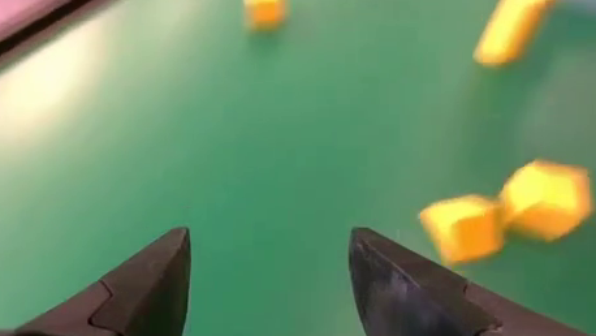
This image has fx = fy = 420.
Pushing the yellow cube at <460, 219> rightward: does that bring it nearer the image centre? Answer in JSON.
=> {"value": "no"}
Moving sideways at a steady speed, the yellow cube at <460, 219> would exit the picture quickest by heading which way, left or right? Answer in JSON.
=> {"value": "right"}
